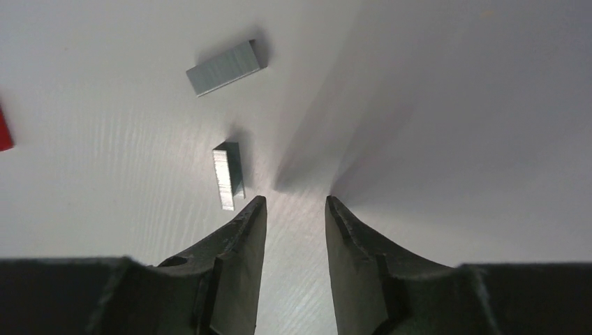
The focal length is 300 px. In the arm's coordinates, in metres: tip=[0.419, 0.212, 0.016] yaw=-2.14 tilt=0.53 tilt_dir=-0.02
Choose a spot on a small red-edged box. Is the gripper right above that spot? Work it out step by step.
Small red-edged box: pixel (7, 143)
Where the gripper would land: (298, 196)
Offset right in the image: about -0.199 m
Offset up in the image: about 0.009 m
Image right, in the arm's axes = (cos(yaw), sin(yaw)) = (cos(-2.14), sin(-2.14)) = (-0.539, -0.842)
Image up, in the arm's axes = (-sin(yaw), cos(yaw)) = (0.842, -0.539)
Move = offset right * image right + offset up * image up = -0.199 * (-0.539, -0.842) + 0.009 * (0.842, -0.539) = (0.115, 0.163) m
Target = tip + move = (0.419, 0.212) + (0.115, 0.163) = (0.534, 0.375) m
Length of the move = sqrt(0.115^2 + 0.163^2) = 0.199 m
Lined up (within 0.02 m)? 0.199 >= 0.02, so no
